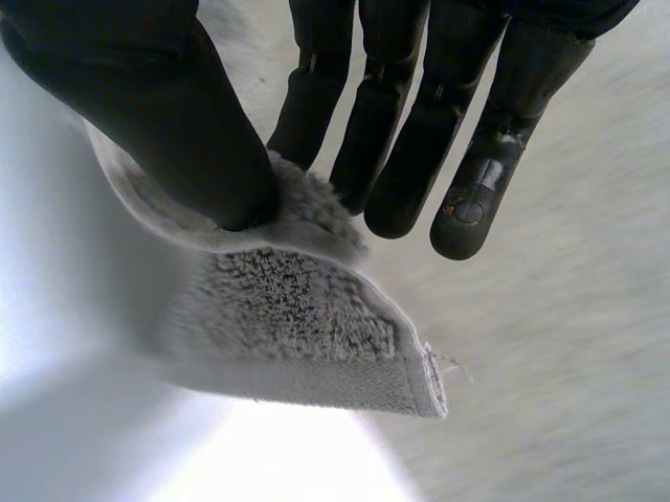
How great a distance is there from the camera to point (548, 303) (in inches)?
20.50

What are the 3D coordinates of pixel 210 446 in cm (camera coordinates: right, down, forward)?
(-9.7, 16.0, 33.0)

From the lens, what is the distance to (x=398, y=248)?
22.52 inches

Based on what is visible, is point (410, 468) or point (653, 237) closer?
point (653, 237)

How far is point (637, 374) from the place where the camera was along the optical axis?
1.628 ft

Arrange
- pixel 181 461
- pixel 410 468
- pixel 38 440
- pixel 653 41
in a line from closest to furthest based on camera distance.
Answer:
pixel 38 440, pixel 181 461, pixel 653 41, pixel 410 468

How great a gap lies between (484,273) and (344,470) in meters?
0.30

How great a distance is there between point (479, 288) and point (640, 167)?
0.761 feet

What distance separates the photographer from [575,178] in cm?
50.2

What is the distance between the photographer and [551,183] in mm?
510

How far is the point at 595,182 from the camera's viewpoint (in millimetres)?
495

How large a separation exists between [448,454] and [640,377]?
0.854 ft

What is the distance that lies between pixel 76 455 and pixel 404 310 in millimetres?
418

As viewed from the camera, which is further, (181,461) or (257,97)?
(257,97)

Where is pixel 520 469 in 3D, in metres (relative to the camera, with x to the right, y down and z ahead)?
(0.252, 0.295, 0.544)

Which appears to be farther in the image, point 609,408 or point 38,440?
point 609,408

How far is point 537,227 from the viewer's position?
0.52 meters

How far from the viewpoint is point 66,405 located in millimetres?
259

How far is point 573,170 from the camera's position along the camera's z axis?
1.646ft

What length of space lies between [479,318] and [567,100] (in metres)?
0.29

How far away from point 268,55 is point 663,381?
2.206ft

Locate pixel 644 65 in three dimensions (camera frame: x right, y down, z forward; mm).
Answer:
(362, -211, 472)

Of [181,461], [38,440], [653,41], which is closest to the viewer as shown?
[38,440]
